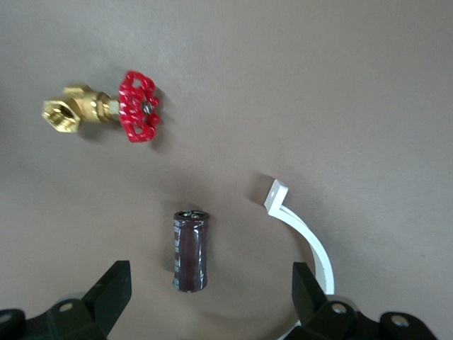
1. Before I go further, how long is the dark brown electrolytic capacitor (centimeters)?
6.7
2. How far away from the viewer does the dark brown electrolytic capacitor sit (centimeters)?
21.9
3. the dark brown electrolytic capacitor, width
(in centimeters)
2.5
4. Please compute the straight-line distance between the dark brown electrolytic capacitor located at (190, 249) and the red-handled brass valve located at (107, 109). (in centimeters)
12.3
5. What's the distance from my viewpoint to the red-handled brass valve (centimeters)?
19.6
